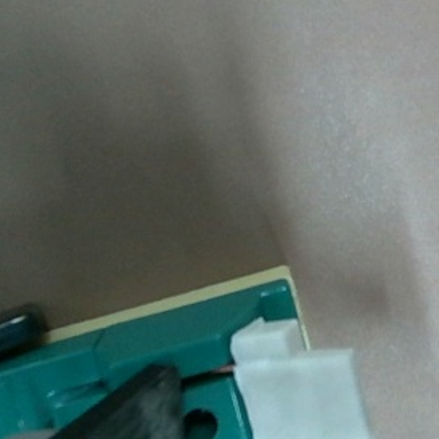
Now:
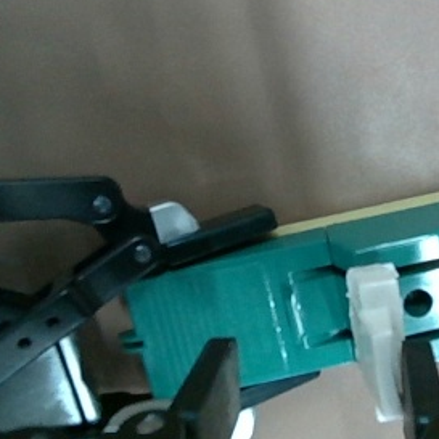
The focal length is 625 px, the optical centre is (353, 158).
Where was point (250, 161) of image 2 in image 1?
[19, 250]
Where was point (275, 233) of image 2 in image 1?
[46, 340]
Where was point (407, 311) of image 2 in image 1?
[186, 436]
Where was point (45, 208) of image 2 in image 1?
out of view
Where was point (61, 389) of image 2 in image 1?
out of view
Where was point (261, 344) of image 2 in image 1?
out of view
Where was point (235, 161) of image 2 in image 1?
[1, 251]
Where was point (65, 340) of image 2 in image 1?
out of view
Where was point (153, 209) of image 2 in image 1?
out of view
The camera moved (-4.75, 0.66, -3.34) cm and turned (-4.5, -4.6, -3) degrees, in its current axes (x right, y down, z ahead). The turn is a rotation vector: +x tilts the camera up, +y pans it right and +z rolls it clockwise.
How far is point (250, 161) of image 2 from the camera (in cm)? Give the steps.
Same point in image 1: (19, 250)
Lens distortion: small
With the camera's turn undone = (19, 250) rotated by (4.5, 4.6, 3) degrees = (80, 182)
Disparity in x = 80 - 250 = -170 px
Pixels from centre = 80 - 353 = -273 px
Depth = (focal length * move right - pixels from centre * move ahead) / disparity = (625 * (-4.75) - (-273) * (-3.34)) / (-170) = (-2968.75 - 911.82) / (-170) = -3880.57 / (-170) = 22.8 cm
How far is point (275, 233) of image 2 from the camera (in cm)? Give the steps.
Same point in image 1: (46, 340)
Lens distortion: small
With the camera's turn undone = (46, 340) rotated by (4.5, 4.6, 3) degrees = (104, 268)
Disparity in x = 104 - 275 = -171 px
Pixels from centre = 104 - 353 = -249 px
Depth = (focal length * move right - pixels from centre * move ahead) / disparity = (625 * (-4.75) - (-249) * (-3.34)) / (-171) = (-2968.75 - 831.66) / (-171) = -3800.41 / (-171) = 22.2 cm
